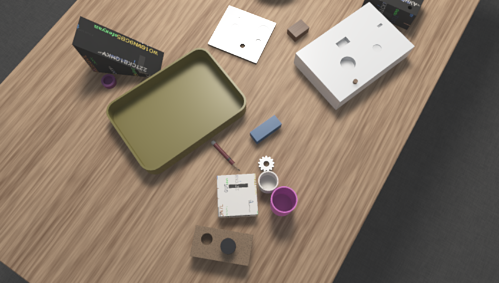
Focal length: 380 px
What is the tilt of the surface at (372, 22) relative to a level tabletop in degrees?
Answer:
0°.
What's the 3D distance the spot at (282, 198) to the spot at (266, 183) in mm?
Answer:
45 mm.
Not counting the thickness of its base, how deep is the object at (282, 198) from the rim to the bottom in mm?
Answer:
60 mm.
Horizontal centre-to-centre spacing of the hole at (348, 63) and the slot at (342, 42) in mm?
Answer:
51 mm.
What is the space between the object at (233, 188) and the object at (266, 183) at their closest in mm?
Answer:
4 mm.
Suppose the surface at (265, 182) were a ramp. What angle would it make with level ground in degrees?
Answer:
0°.
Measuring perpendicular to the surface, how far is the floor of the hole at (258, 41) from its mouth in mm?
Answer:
6 mm.
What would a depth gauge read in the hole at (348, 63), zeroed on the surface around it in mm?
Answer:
13 mm.
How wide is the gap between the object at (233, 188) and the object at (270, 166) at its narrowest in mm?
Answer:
17 mm.
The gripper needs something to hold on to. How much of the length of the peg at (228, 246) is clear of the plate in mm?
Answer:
17 mm.
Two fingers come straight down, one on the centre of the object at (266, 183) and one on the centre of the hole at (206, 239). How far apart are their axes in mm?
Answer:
162 mm.
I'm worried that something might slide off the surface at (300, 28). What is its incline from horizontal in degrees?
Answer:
0°.
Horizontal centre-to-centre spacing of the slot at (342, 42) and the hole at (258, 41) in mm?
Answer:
186 mm.
